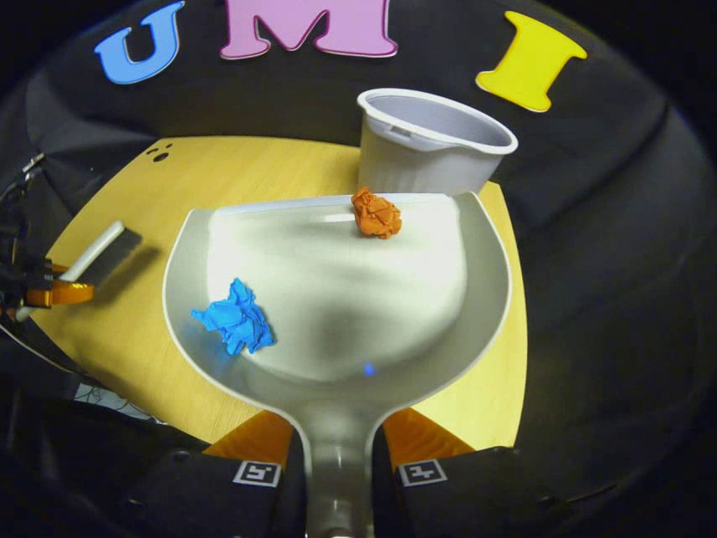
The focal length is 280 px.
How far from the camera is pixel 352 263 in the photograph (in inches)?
6.65

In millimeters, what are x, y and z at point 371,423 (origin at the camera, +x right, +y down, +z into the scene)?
(7, 74, 96)

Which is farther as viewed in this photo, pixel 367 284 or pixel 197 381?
pixel 197 381

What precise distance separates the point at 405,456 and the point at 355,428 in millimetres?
27

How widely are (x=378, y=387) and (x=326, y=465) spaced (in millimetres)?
57

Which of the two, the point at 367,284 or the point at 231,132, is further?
the point at 231,132

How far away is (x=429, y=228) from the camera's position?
17.4cm

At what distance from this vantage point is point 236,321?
142mm

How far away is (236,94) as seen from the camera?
1.389ft

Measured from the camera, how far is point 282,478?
0.056 meters

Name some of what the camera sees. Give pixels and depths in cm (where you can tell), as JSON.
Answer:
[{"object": "crumpled blue paper ball", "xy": [235, 317], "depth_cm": 14.2}, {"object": "ribbed white garbage bin", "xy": [423, 151]}, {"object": "broom", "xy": [93, 252]}, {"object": "crumpled orange paper ball", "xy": [376, 212], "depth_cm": 17.1}, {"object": "wooden desktop", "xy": [135, 330], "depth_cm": 24.5}]

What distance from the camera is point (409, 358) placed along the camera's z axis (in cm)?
13.9

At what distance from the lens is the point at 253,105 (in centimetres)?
46.2

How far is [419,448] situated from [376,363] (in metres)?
0.065

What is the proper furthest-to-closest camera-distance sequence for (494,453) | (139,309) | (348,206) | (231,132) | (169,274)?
(231,132), (139,309), (348,206), (169,274), (494,453)

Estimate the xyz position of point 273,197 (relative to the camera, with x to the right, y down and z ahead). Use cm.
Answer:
(-13.1, -13.1, 39.4)

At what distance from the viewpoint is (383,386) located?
0.125 metres

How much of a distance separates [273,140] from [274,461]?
0.600m
